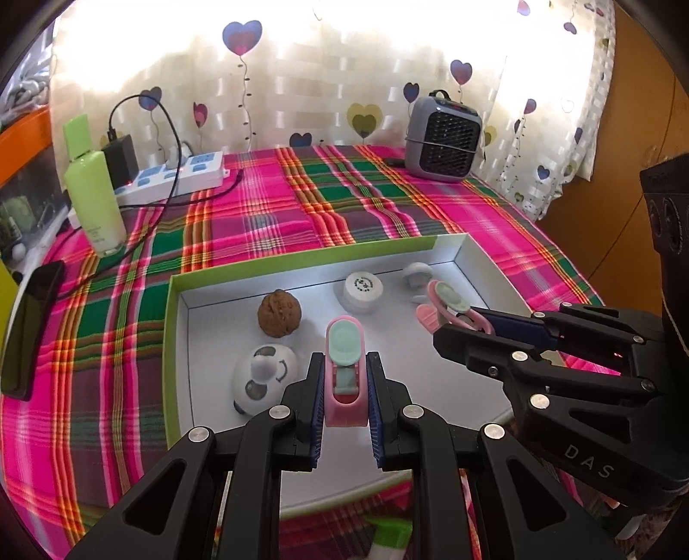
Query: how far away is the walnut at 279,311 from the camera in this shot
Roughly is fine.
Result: I'd say 0.16 meters.
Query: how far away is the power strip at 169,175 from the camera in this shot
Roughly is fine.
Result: I'd say 0.26 meters.
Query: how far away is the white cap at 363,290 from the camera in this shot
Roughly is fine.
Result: I'd say 0.18 meters.
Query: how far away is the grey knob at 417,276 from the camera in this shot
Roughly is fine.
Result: I'd say 0.20 meters.
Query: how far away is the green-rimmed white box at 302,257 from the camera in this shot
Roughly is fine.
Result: I'd say 0.17 meters.
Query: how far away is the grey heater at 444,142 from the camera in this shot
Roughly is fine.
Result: I'd say 0.32 meters.
